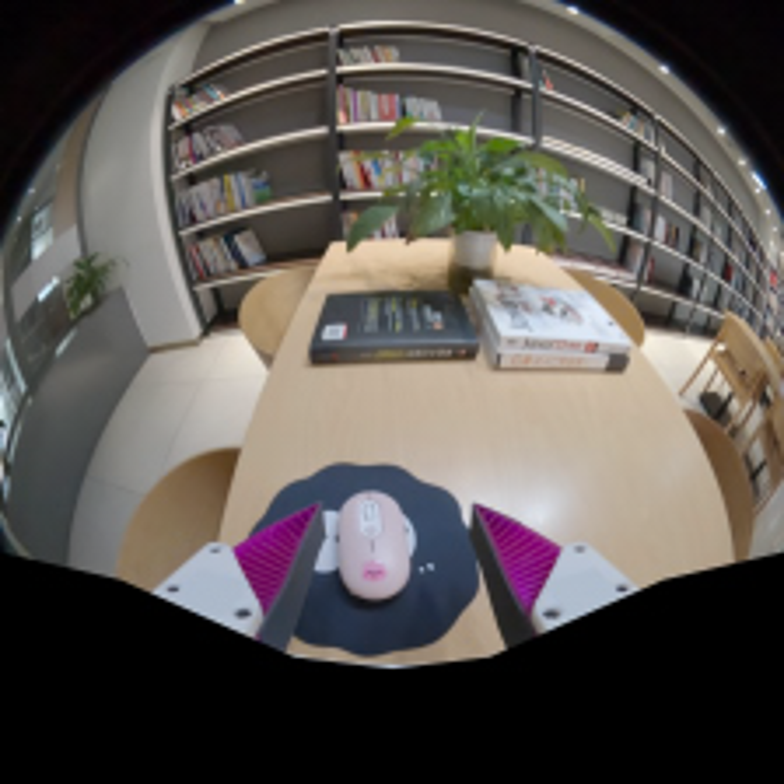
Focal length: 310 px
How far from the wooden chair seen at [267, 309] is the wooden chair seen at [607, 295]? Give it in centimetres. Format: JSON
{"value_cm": 99.8}
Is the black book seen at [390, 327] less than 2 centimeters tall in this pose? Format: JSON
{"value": false}
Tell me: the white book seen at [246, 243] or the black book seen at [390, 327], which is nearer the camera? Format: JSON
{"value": "black book"}
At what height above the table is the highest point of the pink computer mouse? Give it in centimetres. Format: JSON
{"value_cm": 3.6}
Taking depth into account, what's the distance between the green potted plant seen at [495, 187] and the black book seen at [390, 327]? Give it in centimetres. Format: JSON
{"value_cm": 29.4}
